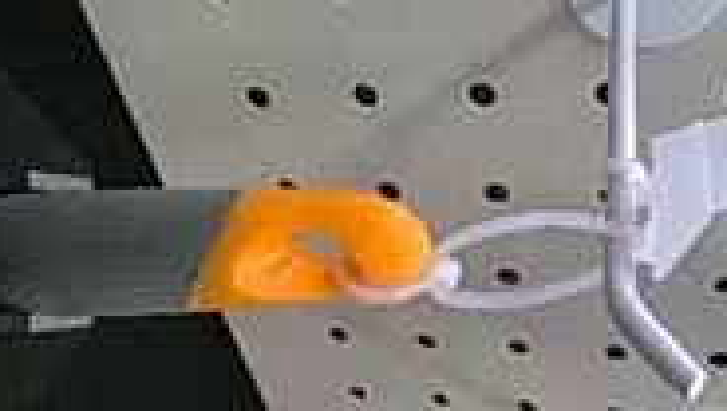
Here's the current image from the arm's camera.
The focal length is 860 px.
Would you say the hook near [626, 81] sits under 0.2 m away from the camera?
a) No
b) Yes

b) Yes

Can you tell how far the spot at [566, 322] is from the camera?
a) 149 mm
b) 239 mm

b) 239 mm

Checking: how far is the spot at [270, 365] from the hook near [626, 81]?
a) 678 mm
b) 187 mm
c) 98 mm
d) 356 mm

b) 187 mm

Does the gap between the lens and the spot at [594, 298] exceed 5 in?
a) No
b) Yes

b) Yes

